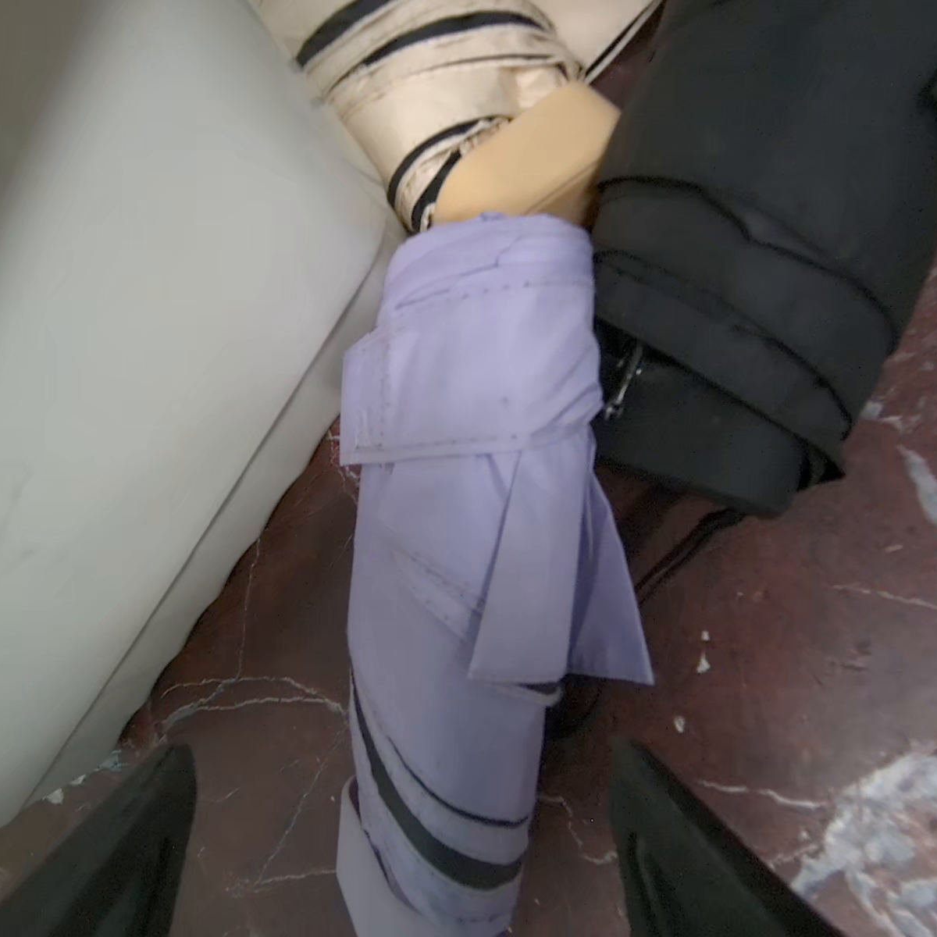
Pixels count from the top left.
Looking down the gripper's axis, the fingertips are behind the lilac umbrella located at x=466, y=486 by 27 millimeters.
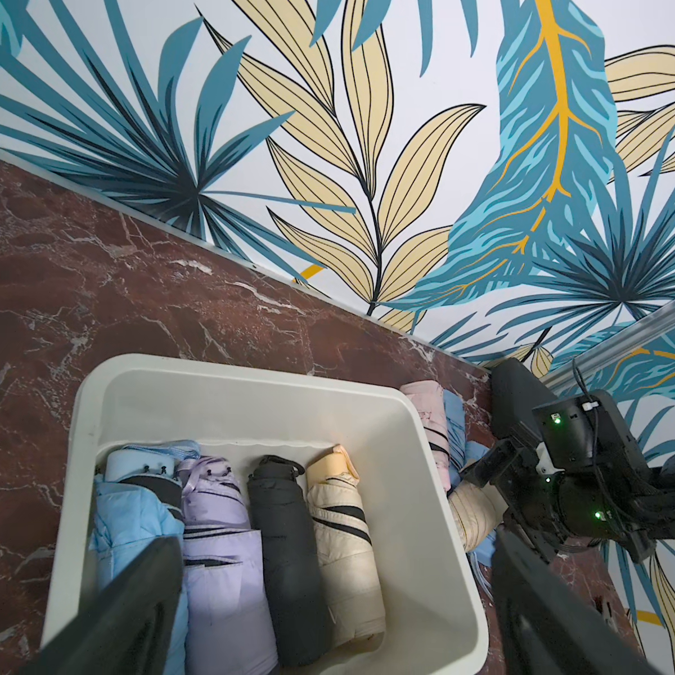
Looking down the gripper's axis, the fingertips are behind the pale blue umbrella located at x=138, y=520 by 126 millimeters.
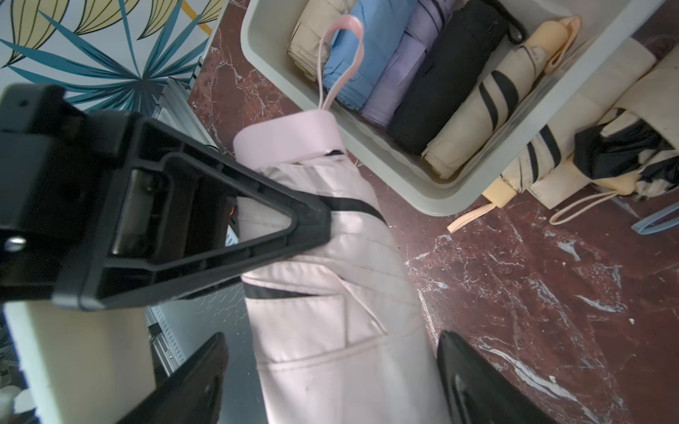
Looking down the gripper's axis, the fingertips are behind the storage box located at x=422, y=197 by 116 millimeters.
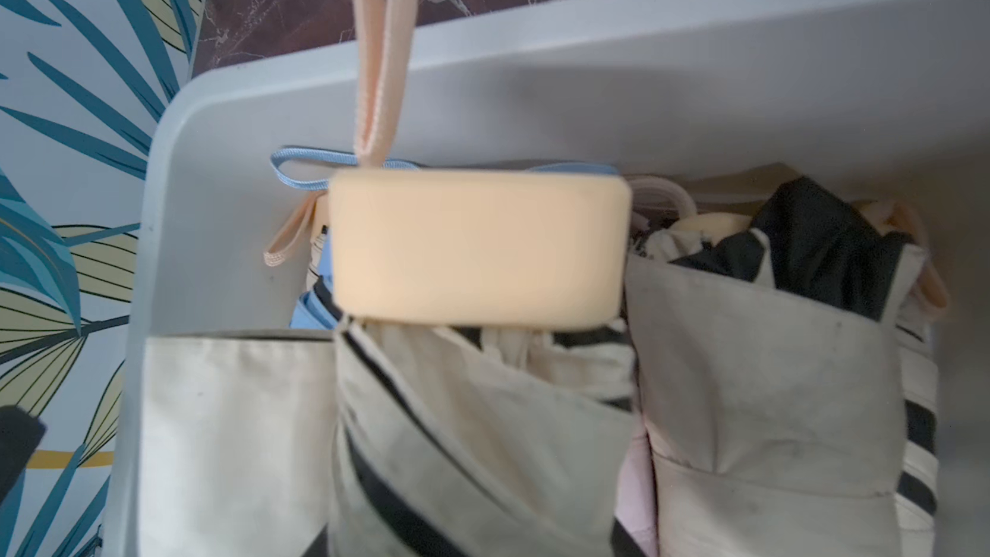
Looking down the gripper's axis, the fingertips are behind the storage box located at x=650, y=37 by 46 millimeters.
